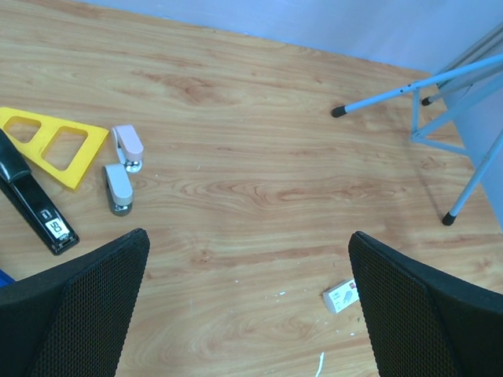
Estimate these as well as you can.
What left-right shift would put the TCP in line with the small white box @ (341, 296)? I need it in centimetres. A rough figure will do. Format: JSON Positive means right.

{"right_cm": 13}

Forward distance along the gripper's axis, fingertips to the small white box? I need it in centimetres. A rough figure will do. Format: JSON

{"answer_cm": 12}

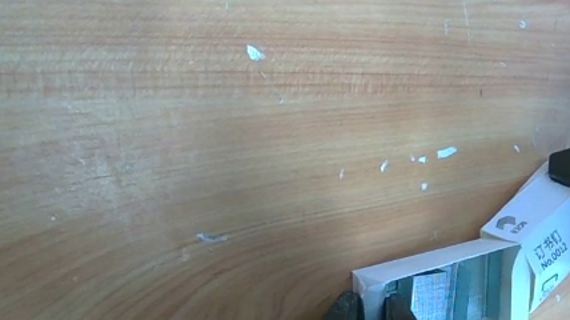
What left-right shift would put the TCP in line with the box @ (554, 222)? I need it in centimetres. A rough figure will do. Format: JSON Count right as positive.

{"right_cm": 6}

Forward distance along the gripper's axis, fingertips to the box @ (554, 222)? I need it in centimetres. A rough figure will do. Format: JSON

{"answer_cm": 4}

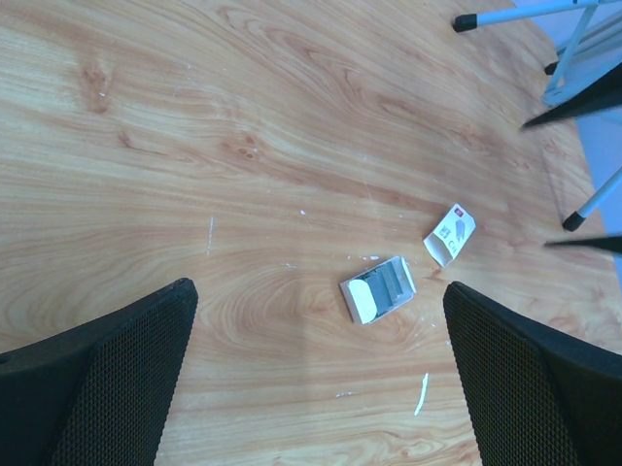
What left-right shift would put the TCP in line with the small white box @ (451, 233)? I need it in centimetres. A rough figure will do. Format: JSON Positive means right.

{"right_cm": 11}

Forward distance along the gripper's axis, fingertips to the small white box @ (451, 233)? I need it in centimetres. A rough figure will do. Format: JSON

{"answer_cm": 15}

